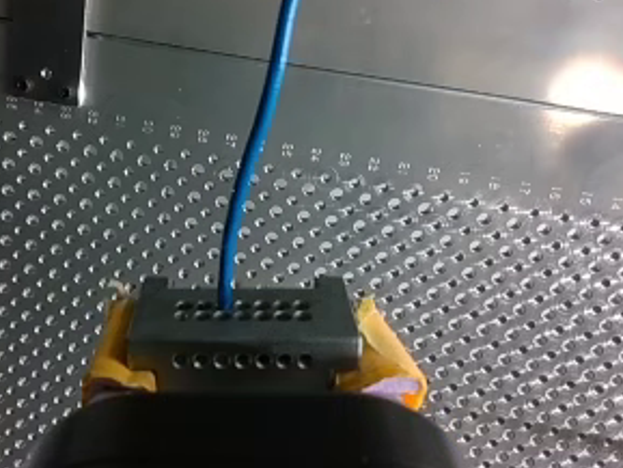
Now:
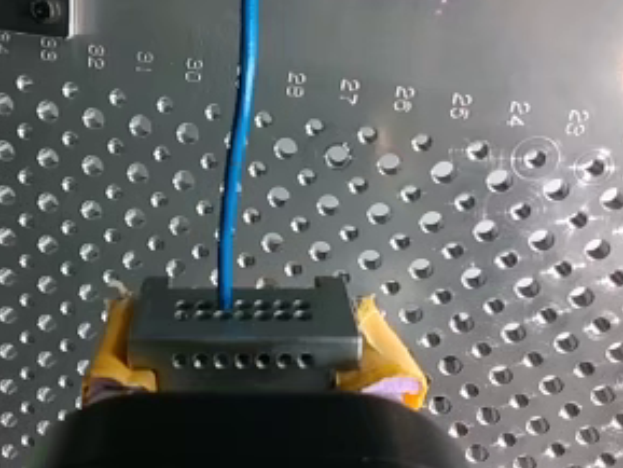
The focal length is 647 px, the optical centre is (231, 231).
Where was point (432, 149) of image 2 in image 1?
[275, 172]
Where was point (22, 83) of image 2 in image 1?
[49, 130]
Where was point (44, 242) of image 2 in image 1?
[55, 224]
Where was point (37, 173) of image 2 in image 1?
[54, 182]
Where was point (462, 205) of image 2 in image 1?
[292, 202]
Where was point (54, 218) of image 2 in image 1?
[63, 209]
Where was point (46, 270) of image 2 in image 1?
[56, 241]
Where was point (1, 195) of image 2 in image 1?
[31, 195]
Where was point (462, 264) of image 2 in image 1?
[293, 235]
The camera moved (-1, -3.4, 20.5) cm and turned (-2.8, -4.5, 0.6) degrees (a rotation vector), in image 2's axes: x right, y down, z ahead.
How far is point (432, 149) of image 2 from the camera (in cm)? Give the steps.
Same point in image 1: (275, 172)
Lens distortion: small
Without the rotation = (275, 172) rotated by (2.8, 4.5, -0.6) degrees = (326, 139)
Shift in x = 326 - 432 = -106 px
Pixels from centre = 326 - 231 = 95 px
Depth = (focal length * move right - pixels from centre * move ahead) / shift = (647 * (-1) - 95 * 20.5) / (-106) = (-647 - 1947.5) / (-106) = -2594.5 / (-106) = 24.5 cm
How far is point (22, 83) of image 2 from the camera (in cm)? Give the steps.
Same point in image 1: (49, 130)
Lens distortion: small
Without the rotation = (49, 130) rotated by (2.8, 4.5, -0.6) degrees = (100, 101)
Shift in x = 100 - 22 = 78 px
Pixels from centre = 100 - 231 = -131 px
Depth = (focal length * move right - pixels from centre * move ahead) / shift = (647 * (-1) - (-131) * 20.5) / 78 = (-647 - (-2685.5)) / 78 = 2038.5 / 78 = 26.1 cm
